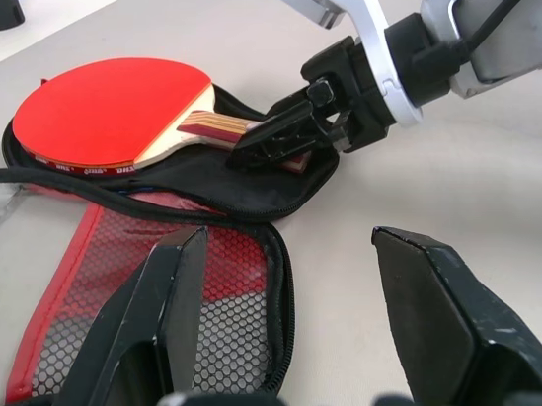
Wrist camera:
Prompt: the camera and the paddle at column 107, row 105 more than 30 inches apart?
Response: No.

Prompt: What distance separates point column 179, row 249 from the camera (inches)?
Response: Estimated at 3.0 inches.

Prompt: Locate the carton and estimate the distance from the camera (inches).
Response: I'd need a view that shows the carton, and this one doesn't.

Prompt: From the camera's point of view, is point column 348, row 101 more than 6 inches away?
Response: Yes.

